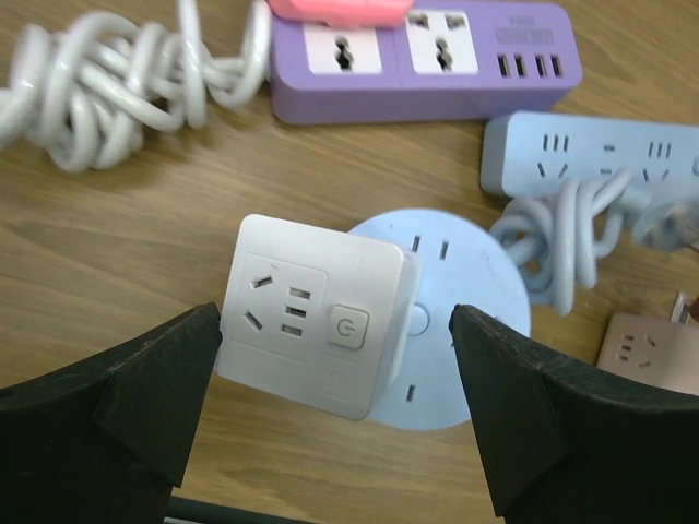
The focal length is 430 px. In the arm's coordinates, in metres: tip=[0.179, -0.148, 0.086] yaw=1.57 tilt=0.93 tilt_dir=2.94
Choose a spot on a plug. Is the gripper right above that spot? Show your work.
Plug: pixel (319, 300)
Where the gripper would land: (335, 314)
Error right in the picture ≈ -0.007 m
Error up in the picture ≈ 0.006 m
Picture right, in the arm's axes = (cos(yaw), sin(yaw)) = (cos(1.57), sin(1.57)) = (0.001, 1.000)
Picture up, in the arm's axes = (-sin(yaw), cos(yaw)) = (-1.000, 0.001)
Move = error right · picture right + error up · picture up = -0.007 · (0.001, 1.000) + 0.006 · (-1.000, 0.001) = (-0.006, -0.007) m
Target = tip + move = (0.179, -0.148) + (-0.006, -0.007) = (0.173, -0.155) m
Distance to move = √((-0.006)² + (-0.007)²) = 0.009 m
Lined up (within 0.02 m)? 0.009 < 0.02, so yes
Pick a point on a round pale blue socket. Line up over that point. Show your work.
Round pale blue socket: pixel (466, 270)
Where the gripper would land: (335, 314)
Error right in the picture ≈ 0.061 m
Error up in the picture ≈ 0.015 m
Picture right, in the arm's axes = (cos(yaw), sin(yaw)) = (cos(1.57), sin(1.57)) = (0.001, 1.000)
Picture up, in the arm's axes = (-sin(yaw), cos(yaw)) = (-1.000, 0.001)
Move = error right · picture right + error up · picture up = 0.061 · (0.001, 1.000) + 0.015 · (-1.000, 0.001) = (-0.015, 0.061) m
Target = tip + move = (0.179, -0.148) + (-0.015, 0.061) = (0.164, -0.087) m
Distance to move = √((-0.015)² + 0.061²) = 0.063 m
Lined up to begin with (within 0.02 m)? 0.063 ≥ 0.02, so no
